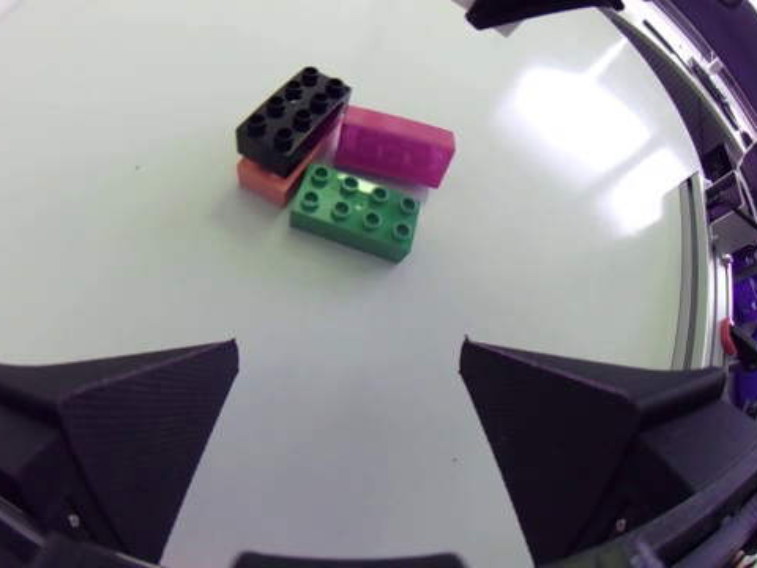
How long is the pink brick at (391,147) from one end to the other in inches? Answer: 2.4
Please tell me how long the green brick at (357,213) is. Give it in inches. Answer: 2.4
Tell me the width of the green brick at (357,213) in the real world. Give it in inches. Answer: 1.3
